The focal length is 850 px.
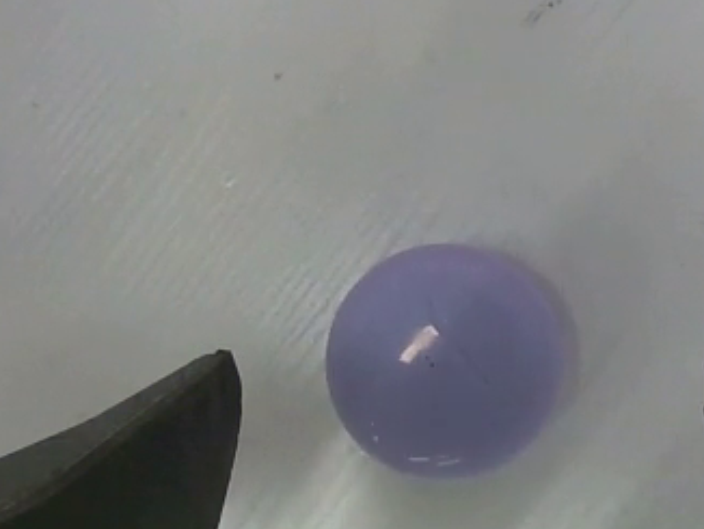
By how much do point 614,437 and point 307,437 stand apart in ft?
0.225

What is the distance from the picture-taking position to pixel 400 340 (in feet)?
0.616

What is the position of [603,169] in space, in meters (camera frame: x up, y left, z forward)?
(0.021, -0.055, 0.180)

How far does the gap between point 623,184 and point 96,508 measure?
0.126 m

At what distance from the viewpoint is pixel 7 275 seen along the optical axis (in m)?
0.218

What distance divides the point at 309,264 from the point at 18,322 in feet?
0.244

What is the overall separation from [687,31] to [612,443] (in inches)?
3.61

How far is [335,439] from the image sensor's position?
0.192 metres

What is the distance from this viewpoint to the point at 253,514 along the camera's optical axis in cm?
19.6

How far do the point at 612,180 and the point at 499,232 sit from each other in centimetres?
2.7

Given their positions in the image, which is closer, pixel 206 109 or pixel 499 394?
pixel 499 394

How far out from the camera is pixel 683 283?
173mm

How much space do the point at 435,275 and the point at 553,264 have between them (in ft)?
0.086

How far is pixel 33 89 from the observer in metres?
0.220

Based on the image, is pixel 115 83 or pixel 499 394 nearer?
pixel 499 394

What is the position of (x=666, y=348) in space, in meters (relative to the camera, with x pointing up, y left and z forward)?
(-0.018, -0.067, 0.173)

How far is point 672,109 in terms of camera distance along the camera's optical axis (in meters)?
0.176

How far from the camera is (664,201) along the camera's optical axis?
17.5cm

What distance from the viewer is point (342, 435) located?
0.192m

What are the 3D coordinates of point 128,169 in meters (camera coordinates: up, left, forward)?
(0.023, 0.052, 0.211)

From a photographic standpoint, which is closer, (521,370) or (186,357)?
(521,370)
